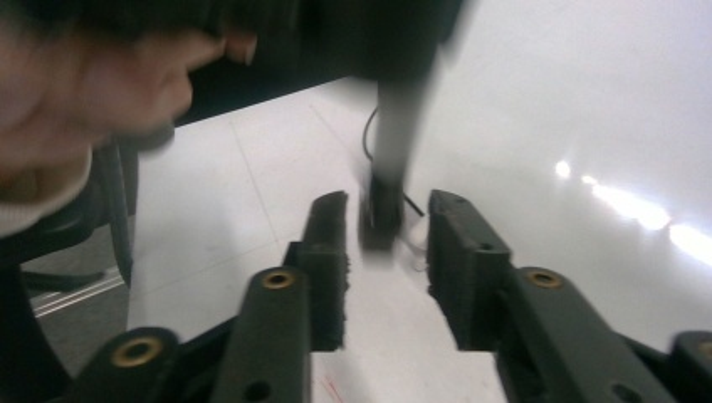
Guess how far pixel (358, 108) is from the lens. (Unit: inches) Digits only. 16.4
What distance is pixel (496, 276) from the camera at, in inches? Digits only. 2.9
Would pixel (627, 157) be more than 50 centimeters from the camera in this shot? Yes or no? No.
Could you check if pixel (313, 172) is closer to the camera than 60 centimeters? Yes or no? Yes.
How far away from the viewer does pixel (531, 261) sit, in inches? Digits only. 9.1
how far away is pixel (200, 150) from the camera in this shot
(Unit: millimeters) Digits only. 395
